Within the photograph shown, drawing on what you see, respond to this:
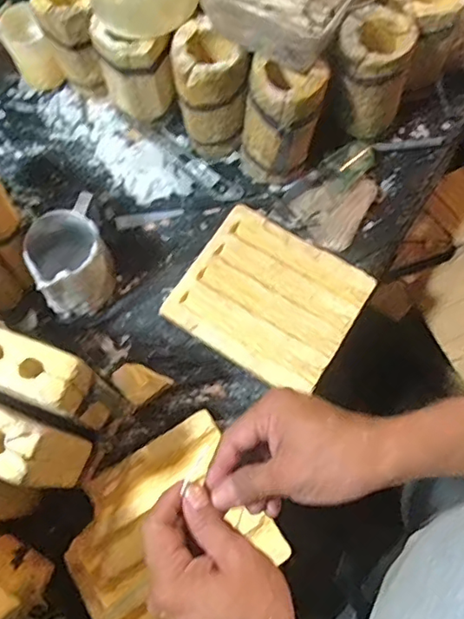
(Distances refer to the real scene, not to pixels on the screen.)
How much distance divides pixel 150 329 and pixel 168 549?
0.37 metres

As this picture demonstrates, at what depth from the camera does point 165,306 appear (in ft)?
2.21

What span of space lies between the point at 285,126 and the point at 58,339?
38.2 cm

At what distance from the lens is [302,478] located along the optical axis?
1.189 feet

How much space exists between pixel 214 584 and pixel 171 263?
45.2 centimetres

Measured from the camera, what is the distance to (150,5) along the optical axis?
62.8 cm

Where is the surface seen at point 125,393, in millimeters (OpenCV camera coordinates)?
(-124, 98, 635)

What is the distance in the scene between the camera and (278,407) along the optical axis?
379mm

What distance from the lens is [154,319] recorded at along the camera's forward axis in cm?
69.6

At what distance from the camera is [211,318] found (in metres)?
0.67

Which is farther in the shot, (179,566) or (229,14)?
(229,14)

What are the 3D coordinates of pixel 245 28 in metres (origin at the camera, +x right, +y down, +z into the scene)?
(0.015, -0.308, 0.594)

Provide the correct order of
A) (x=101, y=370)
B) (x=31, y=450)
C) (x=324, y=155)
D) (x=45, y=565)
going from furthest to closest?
(x=324, y=155)
(x=101, y=370)
(x=45, y=565)
(x=31, y=450)

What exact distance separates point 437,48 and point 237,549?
0.65 metres

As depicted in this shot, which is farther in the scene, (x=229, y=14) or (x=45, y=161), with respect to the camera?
(x=45, y=161)

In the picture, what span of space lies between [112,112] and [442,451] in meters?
0.65

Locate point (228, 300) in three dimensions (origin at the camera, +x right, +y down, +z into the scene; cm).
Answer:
(-0.4, -1.1, 67.2)

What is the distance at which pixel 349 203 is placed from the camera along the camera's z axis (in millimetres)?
710

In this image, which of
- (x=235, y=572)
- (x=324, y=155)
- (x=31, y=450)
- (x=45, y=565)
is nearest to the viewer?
(x=235, y=572)

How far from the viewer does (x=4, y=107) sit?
815mm

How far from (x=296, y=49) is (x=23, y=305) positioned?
1.478 ft

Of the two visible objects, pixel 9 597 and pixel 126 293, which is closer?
pixel 9 597

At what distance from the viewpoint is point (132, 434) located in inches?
25.20
